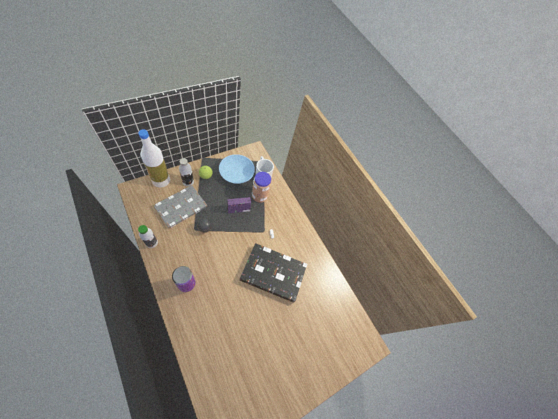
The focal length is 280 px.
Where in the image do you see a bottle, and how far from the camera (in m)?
(185, 172), 1.165 m

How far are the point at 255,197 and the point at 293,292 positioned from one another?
43.6 cm

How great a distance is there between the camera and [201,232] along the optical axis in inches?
44.72

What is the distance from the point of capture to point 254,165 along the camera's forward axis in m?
1.36

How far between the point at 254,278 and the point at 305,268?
0.21m

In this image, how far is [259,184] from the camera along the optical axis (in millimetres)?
1146

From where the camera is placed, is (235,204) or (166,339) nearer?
(235,204)

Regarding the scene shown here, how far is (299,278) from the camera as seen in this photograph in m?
1.10

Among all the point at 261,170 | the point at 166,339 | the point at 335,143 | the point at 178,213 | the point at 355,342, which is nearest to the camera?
the point at 355,342

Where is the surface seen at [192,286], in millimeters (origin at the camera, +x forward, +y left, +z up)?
(1024, 318, -282)

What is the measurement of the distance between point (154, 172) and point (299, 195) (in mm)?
910

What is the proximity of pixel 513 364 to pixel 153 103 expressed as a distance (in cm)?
274.9

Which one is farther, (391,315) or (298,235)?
(391,315)

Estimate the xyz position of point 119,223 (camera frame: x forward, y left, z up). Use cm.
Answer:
(194.6, 110.9, -9.9)

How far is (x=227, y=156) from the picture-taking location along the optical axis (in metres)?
1.32

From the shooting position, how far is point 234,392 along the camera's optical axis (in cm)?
92.4

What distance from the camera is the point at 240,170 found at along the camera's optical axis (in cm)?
133.3

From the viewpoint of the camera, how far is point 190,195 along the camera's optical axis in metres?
1.22

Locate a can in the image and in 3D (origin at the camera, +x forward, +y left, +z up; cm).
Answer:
(183, 278), at (95.0, 32.3, -23.6)

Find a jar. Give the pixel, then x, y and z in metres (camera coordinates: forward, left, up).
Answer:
(261, 186), at (1.159, 0.074, 0.094)

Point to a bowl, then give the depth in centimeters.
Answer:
(236, 169), 133.3 centimeters
